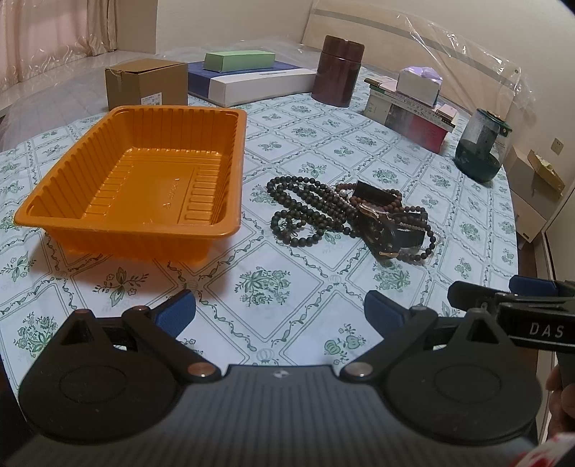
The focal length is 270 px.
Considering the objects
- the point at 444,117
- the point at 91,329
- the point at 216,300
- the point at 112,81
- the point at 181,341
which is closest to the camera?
the point at 91,329

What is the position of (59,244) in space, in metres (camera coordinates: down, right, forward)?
(0.018, -0.229, 0.207)

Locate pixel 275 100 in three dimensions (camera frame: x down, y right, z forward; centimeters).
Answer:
(-31.0, -1.1, 59.9)

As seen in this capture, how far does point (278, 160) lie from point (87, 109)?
0.503m

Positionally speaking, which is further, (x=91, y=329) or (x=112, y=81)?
(x=112, y=81)

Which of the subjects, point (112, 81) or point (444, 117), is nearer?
point (112, 81)

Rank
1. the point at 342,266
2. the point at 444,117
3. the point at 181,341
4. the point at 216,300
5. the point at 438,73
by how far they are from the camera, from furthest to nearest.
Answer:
the point at 438,73 → the point at 444,117 → the point at 342,266 → the point at 216,300 → the point at 181,341

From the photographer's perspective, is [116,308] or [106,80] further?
[106,80]

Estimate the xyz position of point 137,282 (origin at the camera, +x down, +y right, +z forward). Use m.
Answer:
(0.049, -0.126, 0.209)

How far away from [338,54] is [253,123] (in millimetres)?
326

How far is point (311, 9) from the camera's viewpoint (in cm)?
154.3

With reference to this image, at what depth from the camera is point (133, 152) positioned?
34.7 centimetres

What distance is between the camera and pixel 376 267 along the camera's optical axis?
0.879 feet

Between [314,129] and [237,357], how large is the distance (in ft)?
1.466

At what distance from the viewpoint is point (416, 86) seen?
487 mm

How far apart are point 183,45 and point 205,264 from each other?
1374mm

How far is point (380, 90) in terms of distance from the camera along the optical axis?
0.556m

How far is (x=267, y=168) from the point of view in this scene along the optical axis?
369 millimetres

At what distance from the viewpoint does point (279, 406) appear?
48mm

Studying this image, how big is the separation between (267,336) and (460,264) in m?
0.270

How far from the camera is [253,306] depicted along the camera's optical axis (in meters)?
0.216

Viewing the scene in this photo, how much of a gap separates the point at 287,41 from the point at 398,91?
1.484 meters

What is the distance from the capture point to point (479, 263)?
0.997 ft
